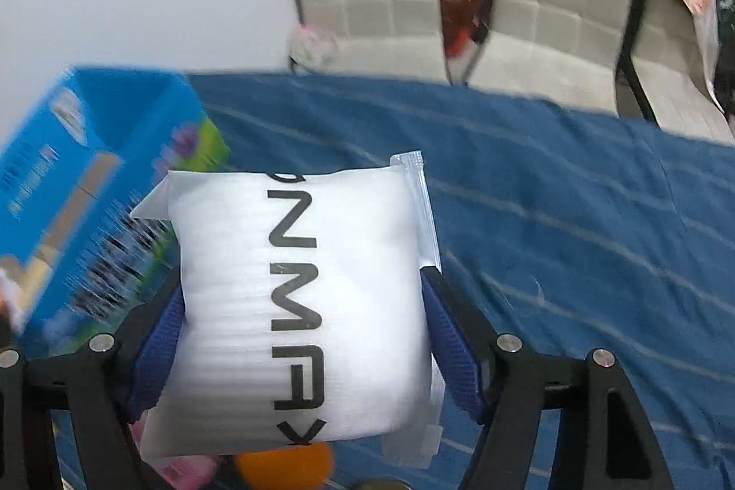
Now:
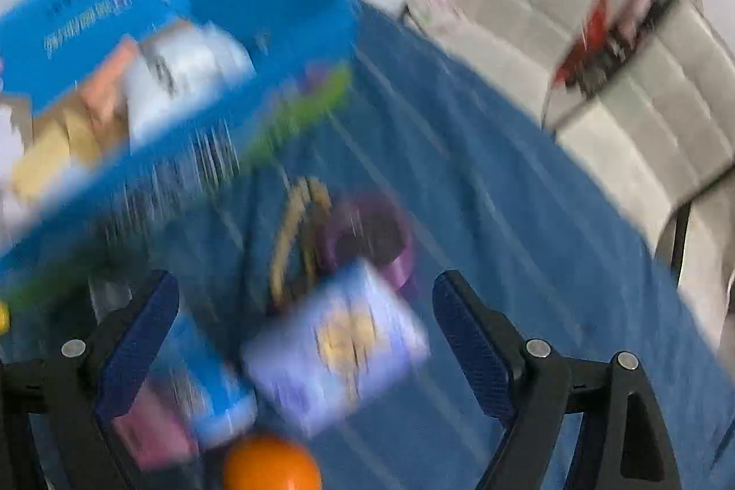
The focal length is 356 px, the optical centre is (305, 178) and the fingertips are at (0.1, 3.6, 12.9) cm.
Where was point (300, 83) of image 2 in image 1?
[174, 148]
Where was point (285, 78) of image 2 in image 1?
[162, 150]
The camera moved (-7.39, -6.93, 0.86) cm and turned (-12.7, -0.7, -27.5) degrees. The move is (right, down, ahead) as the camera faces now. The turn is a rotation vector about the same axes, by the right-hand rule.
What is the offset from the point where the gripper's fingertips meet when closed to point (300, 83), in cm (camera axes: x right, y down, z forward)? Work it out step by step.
Match in image 1: (174, 148)
Lens distortion: too large to triangulate
Depth ≈ 27.3 cm
Right of the camera ≈ -0.4 cm
Down from the camera ≈ -7.5 cm
Offset = (right, down, depth) − fingertips = (-0.4, -7.5, 27.3) − (0.1, 3.6, 12.9) = (-0.5, -11.1, 14.4) cm
If I closed now, would that point be between the fingertips? no
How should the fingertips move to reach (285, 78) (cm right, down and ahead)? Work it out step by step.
Match in image 1: (162, 150)
Lens distortion: too large to triangulate
Depth ≈ 25.3 cm
Right of the camera ≈ -1.5 cm
Down from the camera ≈ -7.3 cm
Offset = (right, down, depth) − fingertips = (-1.5, -7.3, 25.3) − (0.1, 3.6, 12.9) = (-1.6, -10.9, 12.4) cm
If I closed now, would that point be between the fingertips? no
